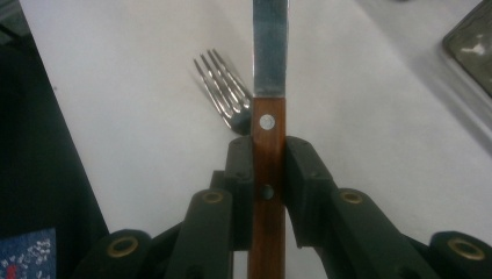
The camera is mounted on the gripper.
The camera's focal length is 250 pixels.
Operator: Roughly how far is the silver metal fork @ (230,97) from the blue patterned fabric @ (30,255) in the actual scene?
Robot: 15.6 centimetres
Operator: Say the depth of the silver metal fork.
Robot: 16.9 centimetres
